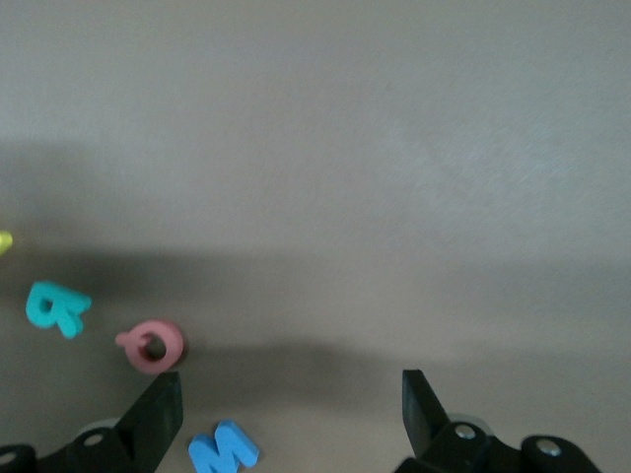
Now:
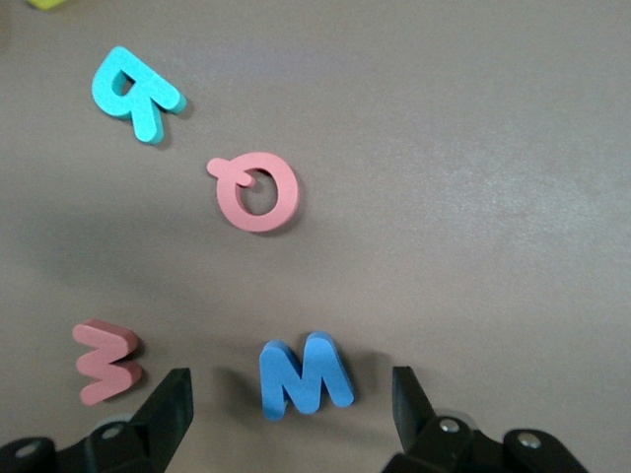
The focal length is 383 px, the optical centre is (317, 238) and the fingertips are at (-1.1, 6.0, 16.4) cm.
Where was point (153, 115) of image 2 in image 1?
[71, 319]
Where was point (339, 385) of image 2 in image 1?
[244, 454]
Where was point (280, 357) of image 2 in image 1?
[202, 446]
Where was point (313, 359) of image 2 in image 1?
[223, 441]
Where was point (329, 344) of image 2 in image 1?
[231, 429]
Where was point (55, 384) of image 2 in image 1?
out of view
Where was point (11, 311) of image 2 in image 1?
out of view
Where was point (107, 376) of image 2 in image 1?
out of view
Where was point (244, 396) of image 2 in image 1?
out of view
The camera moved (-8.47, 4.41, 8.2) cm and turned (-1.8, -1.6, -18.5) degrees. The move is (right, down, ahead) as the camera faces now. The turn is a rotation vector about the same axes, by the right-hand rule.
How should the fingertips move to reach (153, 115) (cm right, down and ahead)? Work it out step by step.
In image 1: (71, 319)
Lens distortion: small
Corrected for the turn = (71, 319) rotated by (1.8, 1.6, 18.5) degrees = (76, 227)
Disparity in y = 227 - 115 = 112 px
Pixels from centre = 227 - 238 = -11 px
Depth = (focal length × move down - pixels from centre × move ahead) / disparity = (383 × 4.41 - (-11) × 8.2) / 112 = (1689.03 - (-90.2)) / 112 = 1779.23 / 112 = 15.9 cm
Right of the camera = (x - centre x) × depth / focal length = (153 - 317) × 15.9 / 383 = -6.8 cm
Down from the camera = (y - centre y) × depth / focal length = (115 - 238) × 15.9 / 383 = -5.1 cm
Offset = (right, down, depth) - fingertips = (-6.8, -5.1, 15.9) - (-1.1, 6.0, 16.4) = (-5.7, -11.1, -0.5) cm
If I closed now, would that point be between the fingertips? no
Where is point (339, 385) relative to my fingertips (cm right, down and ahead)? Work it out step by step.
In image 1: (244, 454)
Lens distortion: small
Corrected for the turn = (244, 454) rotated by (1.8, 1.6, 18.5) degrees = (195, 406)
Disparity in x = 195 - 339 = -144 px
Pixels from centre = 195 - 317 = -122 px
Depth = (focal length × move right - pixels from centre × move ahead) / disparity = (383 × (-8.47) - (-122) × 8.2) / (-144) = (-3244.01 - (-1000.4)) / (-144) = -2243.61 / (-144) = 15.6 cm
Right of the camera = (x - centre x) × depth / focal length = (339 - 317) × 15.6 / 383 = 0.9 cm
Down from the camera = (y - centre y) × depth / focal length = (385 - 238) × 15.6 / 383 = 6.0 cm
Offset = (right, down, depth) - fingertips = (0.9, 6.0, 15.6) - (-1.1, 6.0, 16.4) = (2.0, 0.0, -0.8) cm
If I closed now, would that point be between the fingertips? yes
